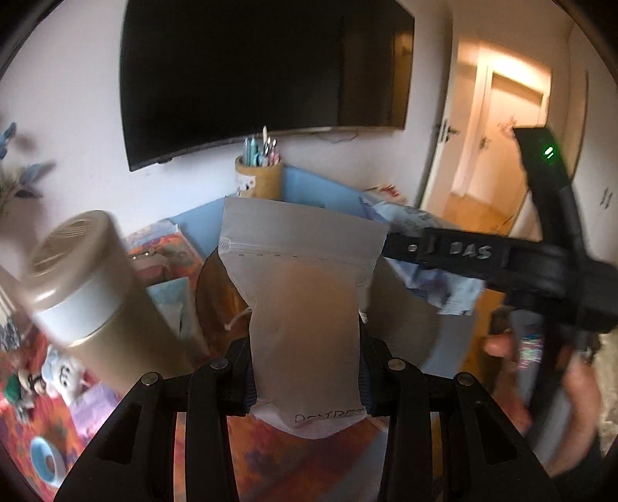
Q1. I'd like to know which is nearer the camera: the spot at <434, 380> or the spot at <176, 122>. Tell me briefly.
A1. The spot at <434, 380>, by the look of it.

Q2. I'd like to know which is nearer the camera: the spot at <203, 380> or the spot at <222, 304>. Tell me briefly.
A2. The spot at <203, 380>, by the look of it.

Q3. I'd like to know which is nearer the camera: the spot at <260, 178> or the spot at <291, 322>. Tell me briefly.
A3. The spot at <291, 322>, by the look of it.

